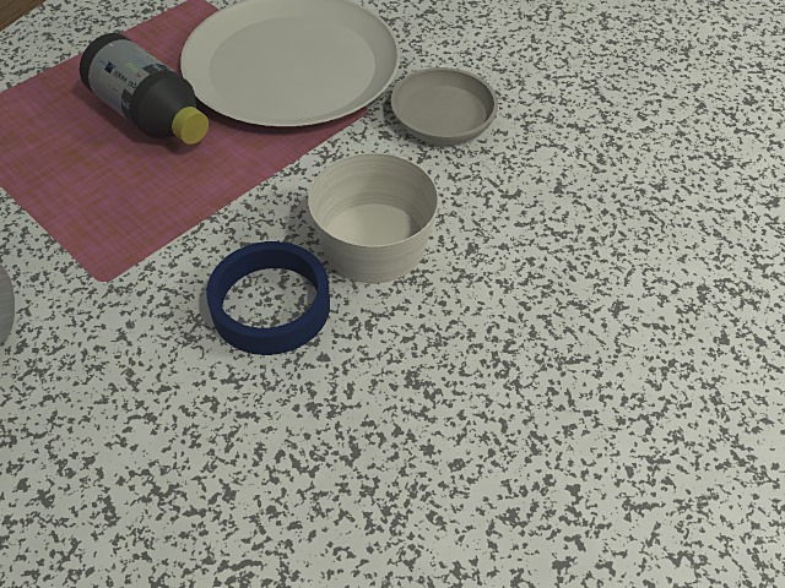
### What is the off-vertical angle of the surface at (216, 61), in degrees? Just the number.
89

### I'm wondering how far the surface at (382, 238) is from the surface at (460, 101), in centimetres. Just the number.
19.1

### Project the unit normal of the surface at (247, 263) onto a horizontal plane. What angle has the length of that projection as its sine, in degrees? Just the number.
90

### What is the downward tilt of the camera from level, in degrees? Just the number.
53

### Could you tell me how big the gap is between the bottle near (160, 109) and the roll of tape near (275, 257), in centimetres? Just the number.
13.7

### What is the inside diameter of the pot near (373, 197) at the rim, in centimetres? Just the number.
10.0

